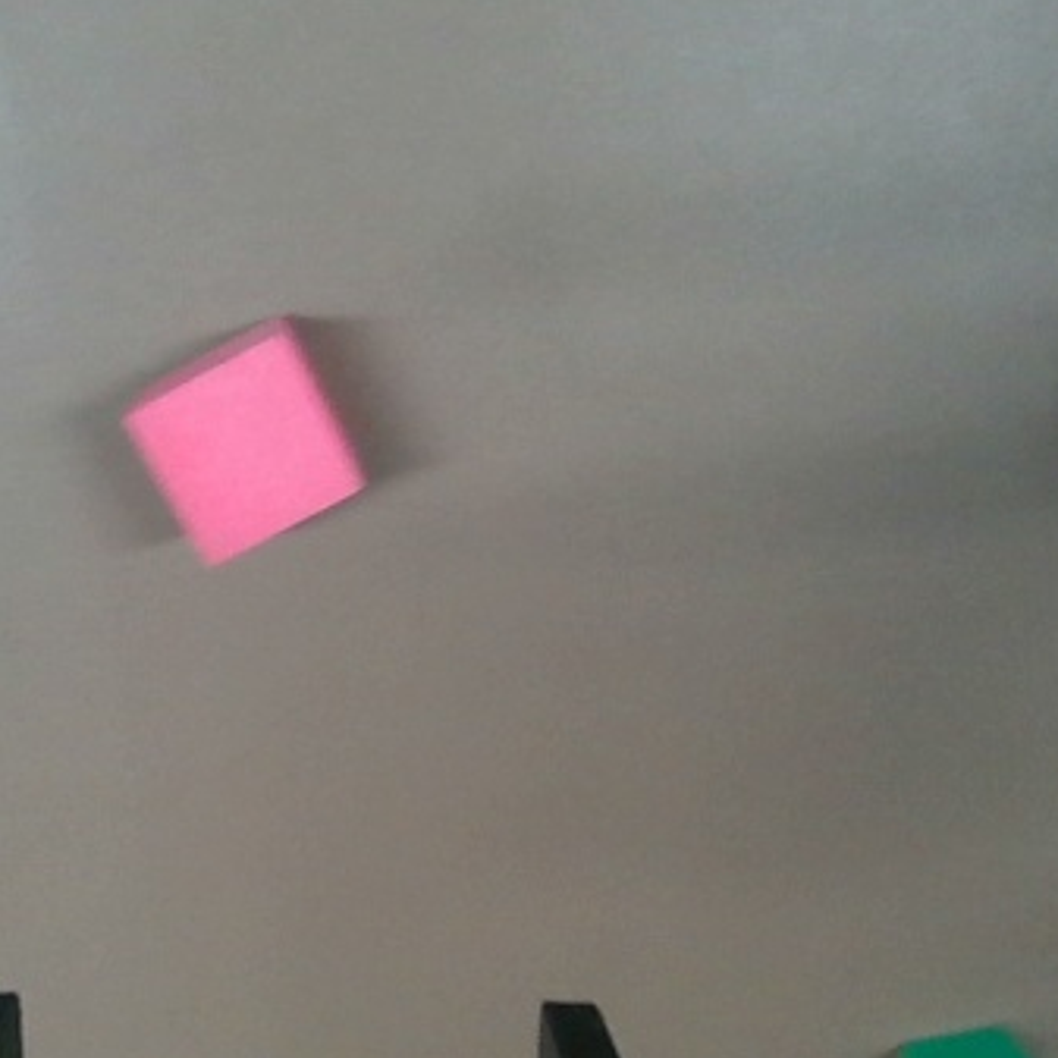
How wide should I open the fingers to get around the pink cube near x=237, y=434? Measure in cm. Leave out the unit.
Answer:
6.2
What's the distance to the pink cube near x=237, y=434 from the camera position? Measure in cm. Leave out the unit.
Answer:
40.5
